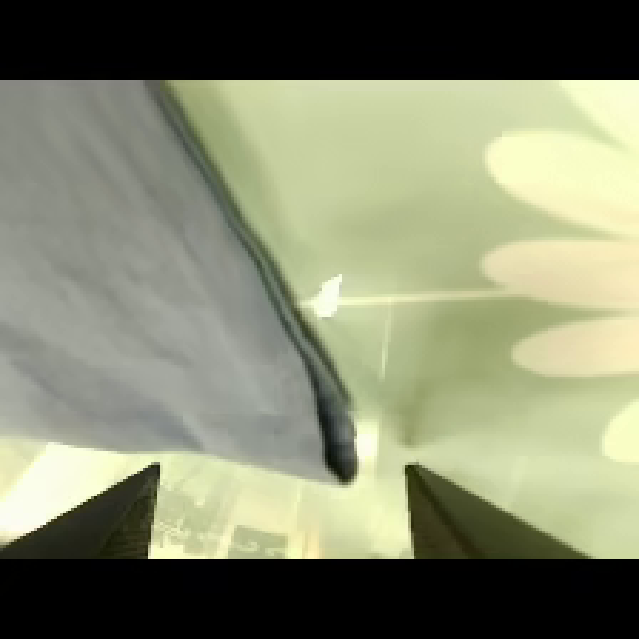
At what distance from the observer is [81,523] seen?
14.8 cm

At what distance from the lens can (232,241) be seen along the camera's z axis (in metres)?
0.163

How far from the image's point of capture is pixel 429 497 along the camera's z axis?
0.172m

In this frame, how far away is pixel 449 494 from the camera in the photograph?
169 mm
